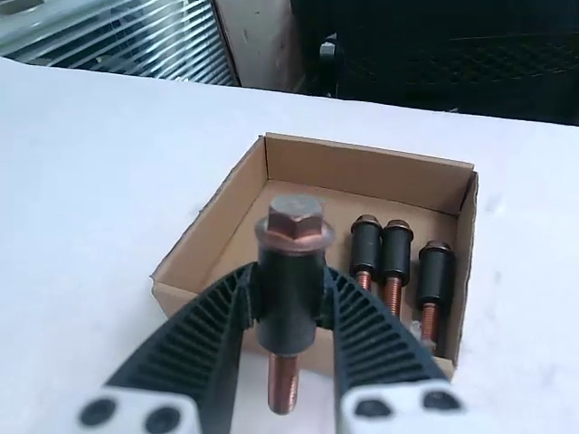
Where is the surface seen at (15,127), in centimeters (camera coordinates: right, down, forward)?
(-32.5, -10.3, 46.9)

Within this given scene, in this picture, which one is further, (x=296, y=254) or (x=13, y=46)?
(x=13, y=46)

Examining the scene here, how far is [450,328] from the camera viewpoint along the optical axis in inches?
9.25

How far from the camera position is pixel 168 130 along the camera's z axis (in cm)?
44.8

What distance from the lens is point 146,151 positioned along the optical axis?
0.414m

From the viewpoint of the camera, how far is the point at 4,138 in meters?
0.450

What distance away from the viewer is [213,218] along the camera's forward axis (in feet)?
0.928

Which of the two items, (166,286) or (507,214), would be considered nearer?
(166,286)

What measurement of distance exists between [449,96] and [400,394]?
0.661m

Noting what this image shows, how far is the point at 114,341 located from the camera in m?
0.248

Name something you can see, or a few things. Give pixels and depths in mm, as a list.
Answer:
- black sleeve (288, 289): 120 mm
- cardboard box (218, 245): 295 mm

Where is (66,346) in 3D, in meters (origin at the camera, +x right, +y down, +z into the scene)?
(-0.140, 0.078, 0.247)

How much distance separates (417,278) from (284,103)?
0.295 metres

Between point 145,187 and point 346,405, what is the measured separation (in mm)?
330

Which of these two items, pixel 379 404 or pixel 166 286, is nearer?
pixel 379 404

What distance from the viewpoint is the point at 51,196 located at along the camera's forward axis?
36.2cm

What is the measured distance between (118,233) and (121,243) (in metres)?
0.013

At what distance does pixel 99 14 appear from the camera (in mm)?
853
